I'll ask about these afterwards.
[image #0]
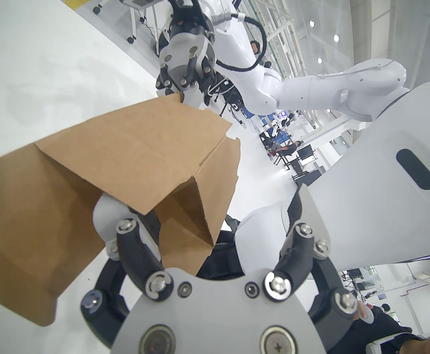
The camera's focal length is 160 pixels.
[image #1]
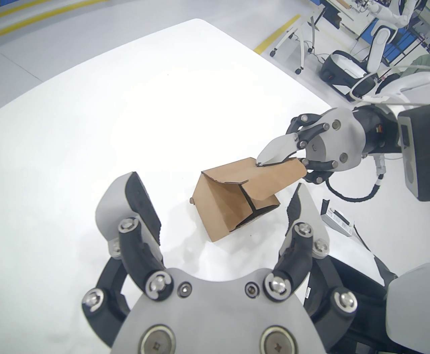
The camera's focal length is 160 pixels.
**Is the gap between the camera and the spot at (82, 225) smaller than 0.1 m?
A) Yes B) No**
B)

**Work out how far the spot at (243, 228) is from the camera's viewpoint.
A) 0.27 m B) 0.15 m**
A)

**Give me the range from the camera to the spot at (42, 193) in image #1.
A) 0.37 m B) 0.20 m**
B)

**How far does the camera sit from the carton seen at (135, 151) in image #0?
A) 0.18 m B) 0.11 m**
B)

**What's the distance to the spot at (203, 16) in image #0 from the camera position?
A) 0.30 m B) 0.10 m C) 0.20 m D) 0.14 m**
C)

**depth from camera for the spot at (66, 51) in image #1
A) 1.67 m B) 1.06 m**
B)

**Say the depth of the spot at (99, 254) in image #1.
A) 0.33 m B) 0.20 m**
B)

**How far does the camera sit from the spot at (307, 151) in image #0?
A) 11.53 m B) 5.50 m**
B)

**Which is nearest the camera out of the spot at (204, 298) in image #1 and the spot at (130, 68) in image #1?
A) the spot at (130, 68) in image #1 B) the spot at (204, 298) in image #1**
B)

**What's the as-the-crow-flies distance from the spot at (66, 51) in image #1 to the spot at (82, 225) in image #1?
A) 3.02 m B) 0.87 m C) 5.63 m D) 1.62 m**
D)

